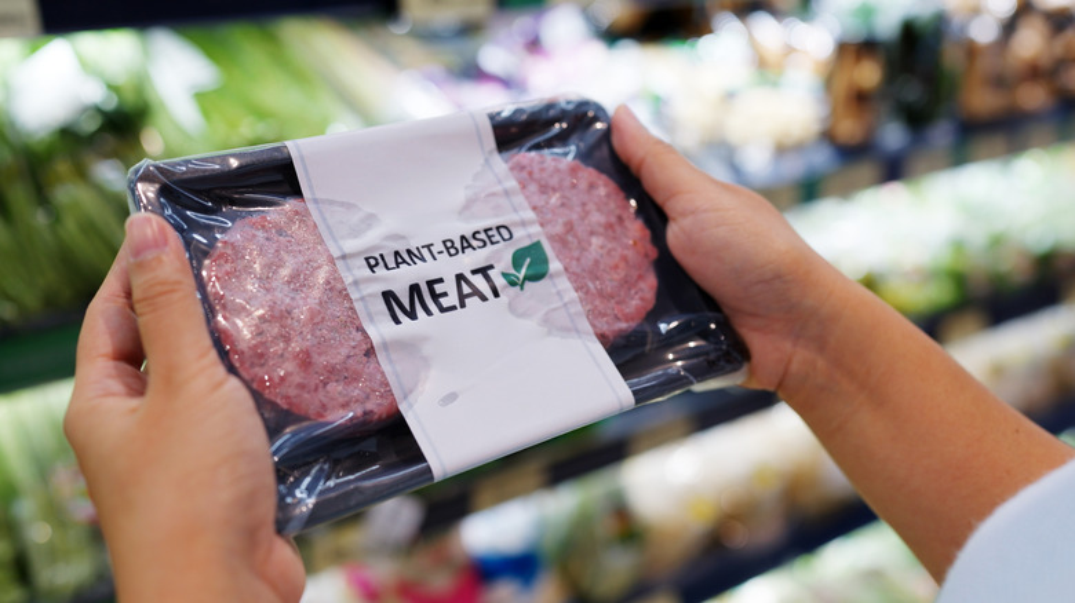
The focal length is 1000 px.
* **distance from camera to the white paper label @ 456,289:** 41cm
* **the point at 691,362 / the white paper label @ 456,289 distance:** 11cm
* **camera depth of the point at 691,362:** 44cm
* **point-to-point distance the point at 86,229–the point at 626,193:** 29cm
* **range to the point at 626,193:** 48cm
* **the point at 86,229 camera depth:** 53cm
